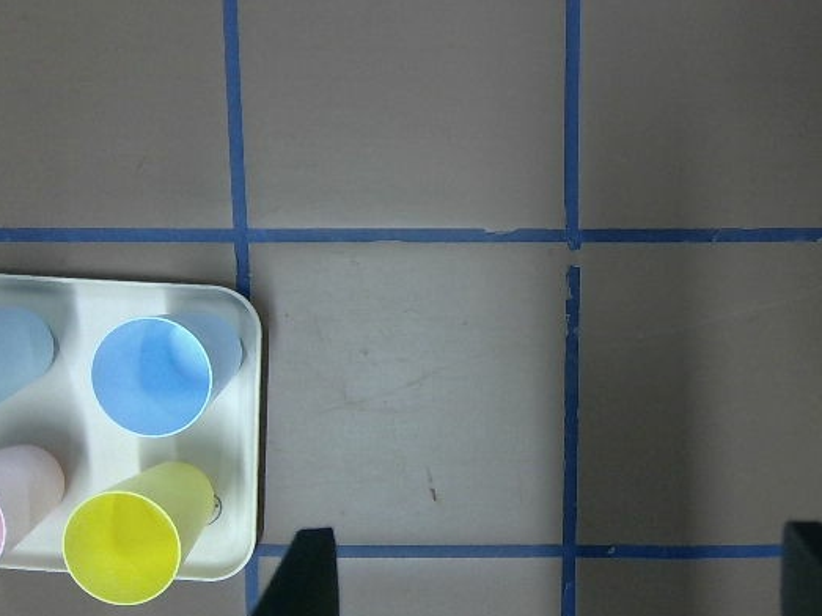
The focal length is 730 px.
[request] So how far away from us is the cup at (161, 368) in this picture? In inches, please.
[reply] 20.0 in
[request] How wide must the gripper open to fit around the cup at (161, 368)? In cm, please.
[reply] 7.5 cm
